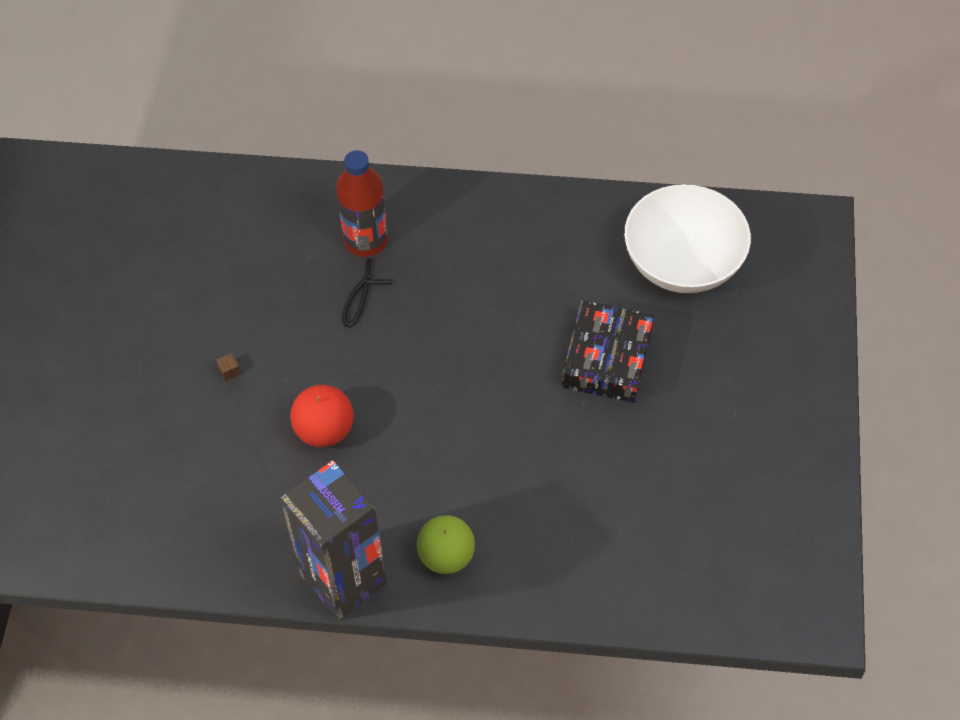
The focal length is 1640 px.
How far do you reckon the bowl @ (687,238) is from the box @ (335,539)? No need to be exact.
0.7 m or so.
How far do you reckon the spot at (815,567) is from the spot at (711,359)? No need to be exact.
0.3 m or so.
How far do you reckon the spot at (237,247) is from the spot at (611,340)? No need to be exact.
0.5 m or so.
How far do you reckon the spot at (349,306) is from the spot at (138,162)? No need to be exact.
0.4 m or so.
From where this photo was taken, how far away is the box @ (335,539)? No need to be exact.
It's about 1.7 m away.
